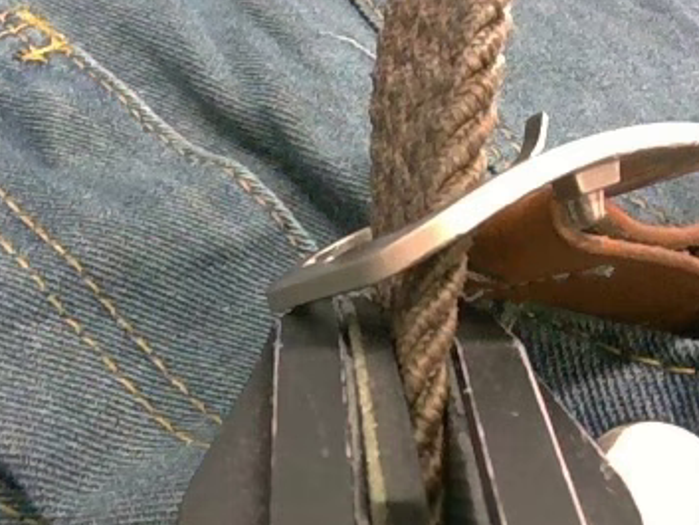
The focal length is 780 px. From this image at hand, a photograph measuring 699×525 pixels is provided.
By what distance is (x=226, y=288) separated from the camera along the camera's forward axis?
12.8 cm

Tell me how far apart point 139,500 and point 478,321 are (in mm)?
55

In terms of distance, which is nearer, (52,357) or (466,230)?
(466,230)

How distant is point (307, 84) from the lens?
0.541ft

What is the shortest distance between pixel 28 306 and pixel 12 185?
0.026 metres

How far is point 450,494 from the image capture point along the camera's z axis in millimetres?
65

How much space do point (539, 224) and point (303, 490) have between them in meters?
0.039

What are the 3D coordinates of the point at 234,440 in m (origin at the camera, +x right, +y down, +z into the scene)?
(-0.010, 0.015, 0.064)

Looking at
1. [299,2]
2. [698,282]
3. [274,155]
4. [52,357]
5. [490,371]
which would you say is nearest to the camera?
[490,371]

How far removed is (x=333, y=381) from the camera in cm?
6.8

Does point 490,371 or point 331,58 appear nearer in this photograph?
point 490,371

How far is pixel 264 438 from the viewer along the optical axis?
6.4cm

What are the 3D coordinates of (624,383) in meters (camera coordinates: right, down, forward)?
(0.034, 0.015, 0.096)

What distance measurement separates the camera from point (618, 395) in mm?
95

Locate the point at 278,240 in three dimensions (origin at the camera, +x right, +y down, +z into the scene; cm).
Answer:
(-1.3, -0.4, 13.6)

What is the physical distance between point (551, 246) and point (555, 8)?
0.150 metres

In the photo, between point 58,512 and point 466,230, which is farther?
point 58,512

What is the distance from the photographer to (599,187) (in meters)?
0.080

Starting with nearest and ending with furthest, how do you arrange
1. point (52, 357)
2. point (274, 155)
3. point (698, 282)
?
point (698, 282)
point (52, 357)
point (274, 155)

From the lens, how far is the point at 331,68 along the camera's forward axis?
0.560 feet

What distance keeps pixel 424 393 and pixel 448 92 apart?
2.7cm

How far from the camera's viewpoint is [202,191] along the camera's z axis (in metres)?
0.140
